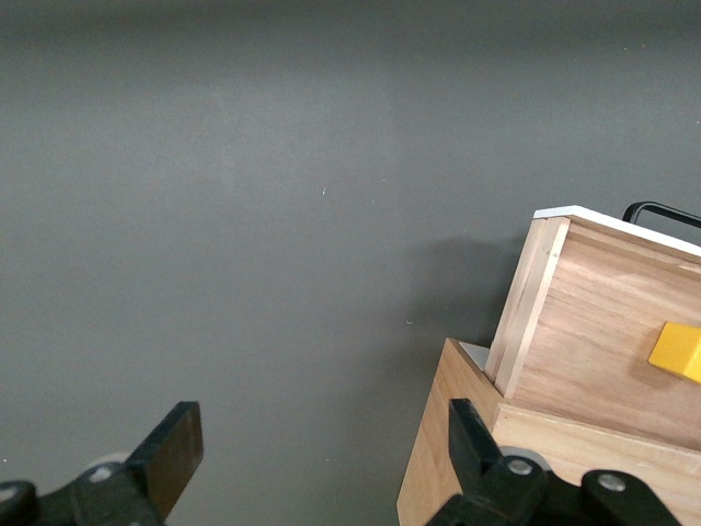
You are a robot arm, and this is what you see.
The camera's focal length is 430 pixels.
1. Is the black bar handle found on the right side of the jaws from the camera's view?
Yep.
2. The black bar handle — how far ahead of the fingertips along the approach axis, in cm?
25.9
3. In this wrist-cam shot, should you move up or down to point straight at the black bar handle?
up
